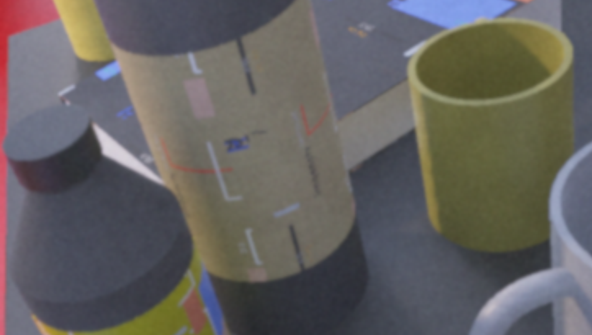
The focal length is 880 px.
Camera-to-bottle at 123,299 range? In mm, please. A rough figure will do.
282 mm or so.
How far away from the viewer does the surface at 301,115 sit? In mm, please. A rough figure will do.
328 mm, roughly.
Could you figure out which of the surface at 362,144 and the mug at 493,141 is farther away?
Farther: the surface at 362,144
